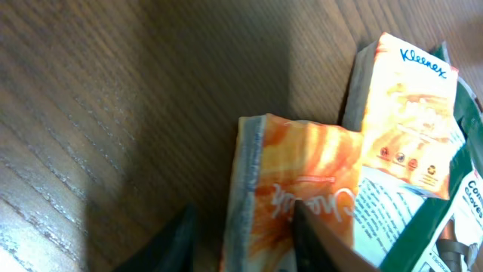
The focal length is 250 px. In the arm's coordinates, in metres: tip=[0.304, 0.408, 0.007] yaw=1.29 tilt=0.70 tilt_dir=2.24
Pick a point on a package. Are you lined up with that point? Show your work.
Package: at (403, 80)
Spot straight below the gripper: (238, 224)
Offset right in the picture ≈ 0.081 m
Offset up in the picture ≈ 0.066 m
Picture right, in the arm's axes = (cos(yaw), sin(yaw)) = (cos(1.29), sin(1.29)) = (0.277, 0.961)
Picture up, in the arm's axes = (-sin(yaw), cos(yaw)) = (-0.961, 0.277)
Move = offset right × picture right + offset up × picture up = 0.081 × (0.277, 0.961) + 0.066 × (-0.961, 0.277) = (-0.041, 0.096) m
Goal = tip + move = (0.304, 0.408) + (-0.041, 0.096) = (0.263, 0.504) m
Length of the move = √((-0.041)² + 0.096²) = 0.104 m
Lined up (within 0.02 m)? 0.104 ≥ 0.02, so no
